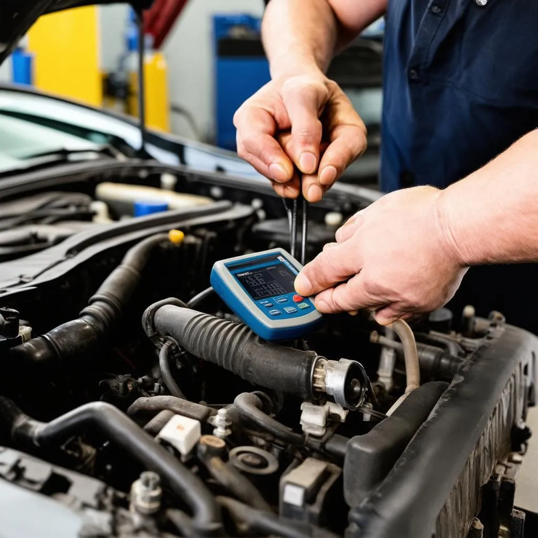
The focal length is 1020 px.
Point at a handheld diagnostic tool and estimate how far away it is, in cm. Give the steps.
Pixel: (266, 293)
Opposite edges: (221, 260), (312, 330)
Span in the image = √((312 - 221)² + (330 - 260)²) = 115 px
Physical span ≈ 9.6 cm
Distance = focal length · physical span / span in the image = 1020 · 9.6 / 115 = 85.1 cm
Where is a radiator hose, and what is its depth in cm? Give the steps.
Pixel: (256, 355)
Opposite edges: (143, 313), (364, 394)
Span in the image = √((364 - 143)² + (394 - 313)²) = 235 px
Physical span ≈ 18.9 cm
Distance = focal length · physical span / span in the image = 1020 · 18.9 / 235 = 82.0 cm
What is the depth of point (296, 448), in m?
0.773
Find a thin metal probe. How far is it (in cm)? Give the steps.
Pixel: (304, 223)
Opposite edges: (301, 174), (304, 264)
Span in the image = √((304 - 301)² + (264 - 174)²) = 90 px
Physical span ≈ 8.5 cm
Distance = focal length · physical span / span in the image = 1020 · 8.5 / 90 = 96.3 cm
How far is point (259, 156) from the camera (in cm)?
96.6
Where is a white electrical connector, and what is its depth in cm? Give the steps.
Pixel: (319, 417)
Opposite edges: (300, 423), (346, 409)
Span in the image = √((346 - 300)² + (423 - 409)²) = 48 px
Physical span ≈ 3.7 cm
Distance = focal length · physical span / span in the image = 1020 · 3.7 / 48 = 78.6 cm
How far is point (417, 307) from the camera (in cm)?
82.9
